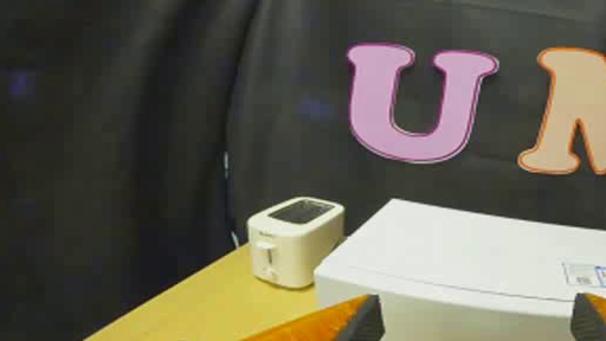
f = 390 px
farther from camera: pixel x=287, y=171 than pixel x=590, y=122?
Answer: Yes.
What is the Euclidean distance between pixel x=375, y=95 and pixel x=308, y=59? No need to be exact.
Answer: A string stretched from pixel x=375, y=95 to pixel x=308, y=59 would measure 8 in.
I want the one farther from the camera, pixel x=548, y=39 or pixel x=308, y=59.
Answer: Of the pair pixel x=548, y=39 and pixel x=308, y=59, the one farther out is pixel x=308, y=59.
I'd like the distance from the camera to pixel x=282, y=232. No need to be exact.
Answer: Along the camera's viewing axis, pixel x=282, y=232 is 26 in out.
